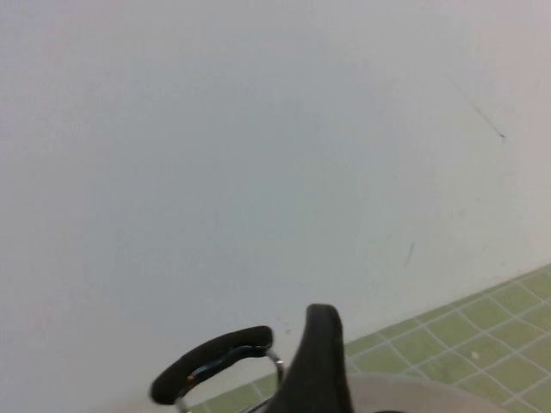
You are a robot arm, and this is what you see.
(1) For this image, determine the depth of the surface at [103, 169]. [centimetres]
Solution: 37.7cm.
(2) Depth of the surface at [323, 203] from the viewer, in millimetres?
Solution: 476mm.
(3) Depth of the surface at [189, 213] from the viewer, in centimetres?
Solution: 41.9cm.
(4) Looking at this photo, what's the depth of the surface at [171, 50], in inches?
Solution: 14.6in.
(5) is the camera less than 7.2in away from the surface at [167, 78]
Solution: No.
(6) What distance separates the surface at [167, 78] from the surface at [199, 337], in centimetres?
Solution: 22.5cm.
